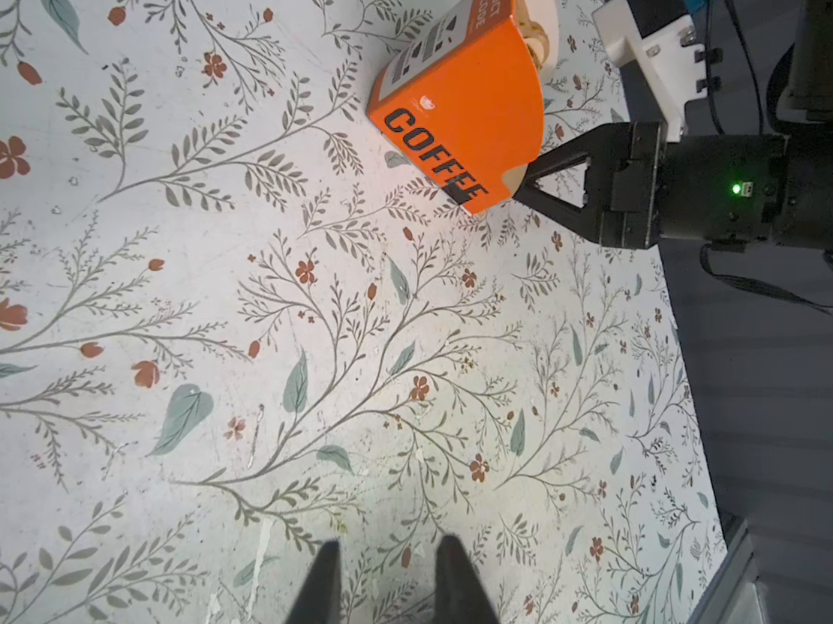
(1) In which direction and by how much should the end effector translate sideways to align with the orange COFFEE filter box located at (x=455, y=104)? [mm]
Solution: right 44 mm
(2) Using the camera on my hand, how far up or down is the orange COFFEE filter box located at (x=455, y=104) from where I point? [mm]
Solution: up 39 mm
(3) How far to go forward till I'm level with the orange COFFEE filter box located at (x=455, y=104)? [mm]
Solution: 251 mm
